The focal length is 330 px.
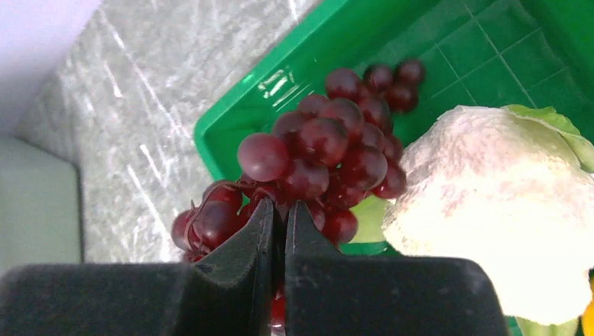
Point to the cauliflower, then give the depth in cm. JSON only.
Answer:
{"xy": [498, 214], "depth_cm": 14.4}

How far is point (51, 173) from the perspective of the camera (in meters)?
0.413

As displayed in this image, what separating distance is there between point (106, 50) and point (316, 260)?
1.427 feet

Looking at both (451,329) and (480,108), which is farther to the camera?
(480,108)

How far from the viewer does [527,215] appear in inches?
5.40

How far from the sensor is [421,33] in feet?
0.725

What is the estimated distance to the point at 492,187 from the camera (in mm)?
147

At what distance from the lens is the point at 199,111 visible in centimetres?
32.9

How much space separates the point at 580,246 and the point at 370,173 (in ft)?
0.317

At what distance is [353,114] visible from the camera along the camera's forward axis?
0.497 feet

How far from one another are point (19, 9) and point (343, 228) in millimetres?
402

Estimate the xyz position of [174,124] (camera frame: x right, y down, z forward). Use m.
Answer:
(-0.129, -0.046, 0.349)

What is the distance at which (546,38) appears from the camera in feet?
0.624

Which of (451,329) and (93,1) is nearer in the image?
(451,329)

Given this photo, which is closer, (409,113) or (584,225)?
(584,225)

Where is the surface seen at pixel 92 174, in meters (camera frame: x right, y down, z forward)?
(-0.272, 0.009, 0.439)

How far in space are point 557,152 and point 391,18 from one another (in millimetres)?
134

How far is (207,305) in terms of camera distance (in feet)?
0.133
